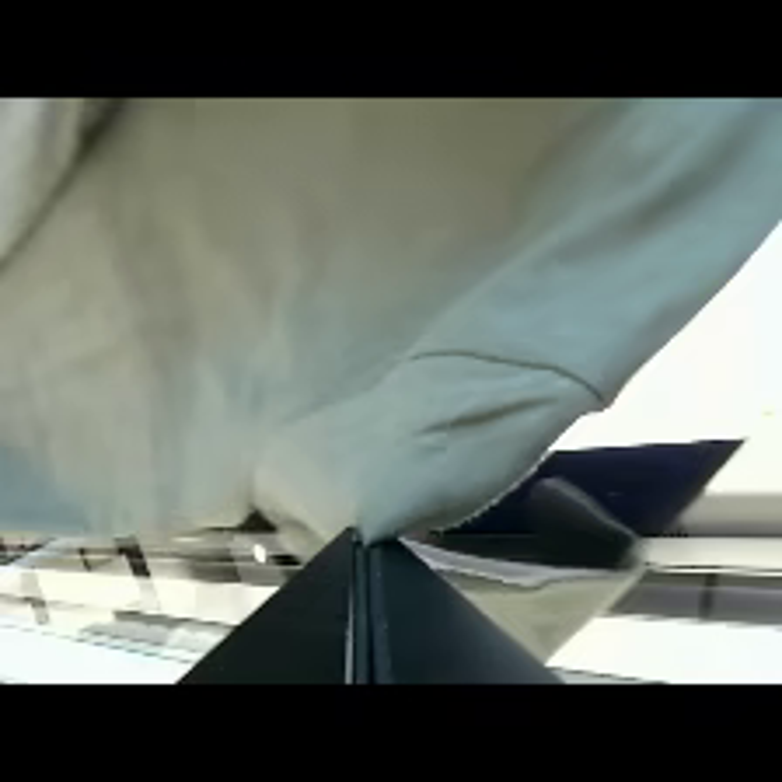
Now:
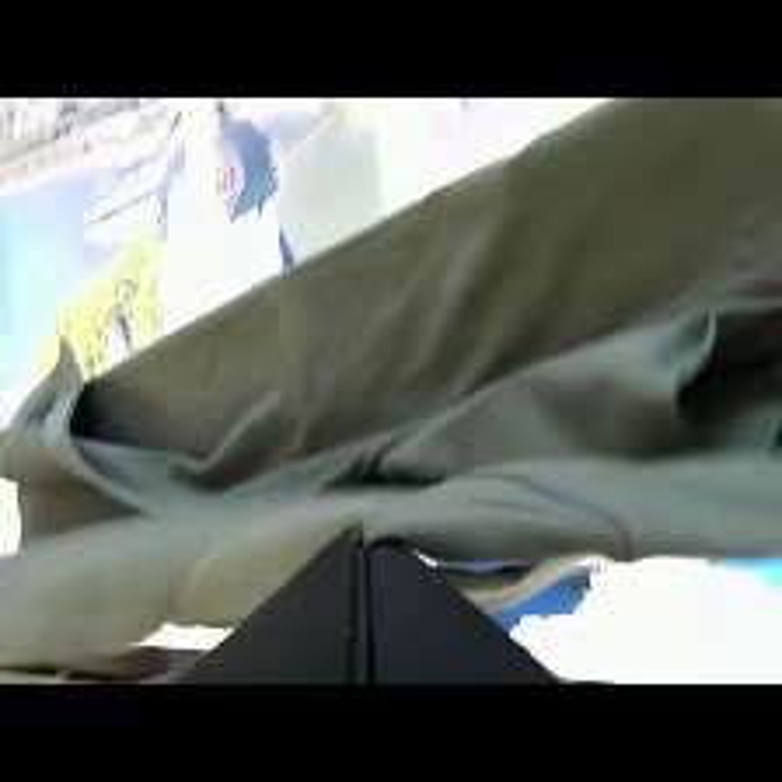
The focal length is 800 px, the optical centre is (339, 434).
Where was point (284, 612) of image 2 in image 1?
on the gripper
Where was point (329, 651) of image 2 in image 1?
on the gripper
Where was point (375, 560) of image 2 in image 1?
on the gripper
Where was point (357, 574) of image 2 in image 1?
on the gripper
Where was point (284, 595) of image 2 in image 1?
on the gripper
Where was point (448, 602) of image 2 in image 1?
on the gripper
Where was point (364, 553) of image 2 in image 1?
on the gripper
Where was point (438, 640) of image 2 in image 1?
on the gripper
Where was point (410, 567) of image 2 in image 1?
on the gripper
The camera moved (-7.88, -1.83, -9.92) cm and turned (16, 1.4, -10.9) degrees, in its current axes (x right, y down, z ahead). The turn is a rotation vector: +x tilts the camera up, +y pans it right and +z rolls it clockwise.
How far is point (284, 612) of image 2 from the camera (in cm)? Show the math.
Match in image 1: it moves with the camera, so can't triangulate
Depth ≈ 12.3 cm
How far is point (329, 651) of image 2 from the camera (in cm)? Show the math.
Match in image 1: it moves with the camera, so can't triangulate
Depth ≈ 11.2 cm
